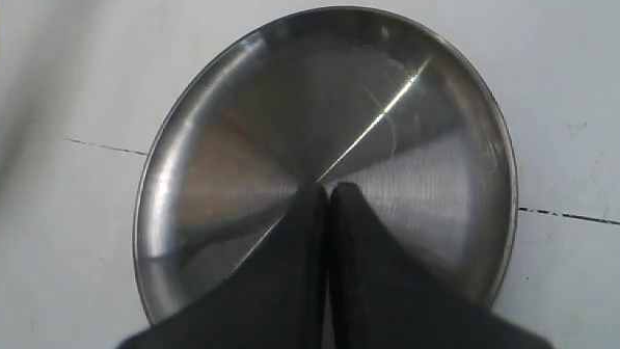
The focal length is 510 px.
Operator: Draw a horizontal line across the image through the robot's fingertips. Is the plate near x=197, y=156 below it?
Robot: no
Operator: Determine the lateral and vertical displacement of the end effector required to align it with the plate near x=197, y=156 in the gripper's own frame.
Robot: 89 millimeters to the left / 95 millimeters down
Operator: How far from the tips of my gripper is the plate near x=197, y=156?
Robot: approximately 275 millimeters
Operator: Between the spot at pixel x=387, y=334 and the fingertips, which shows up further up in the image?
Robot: the fingertips
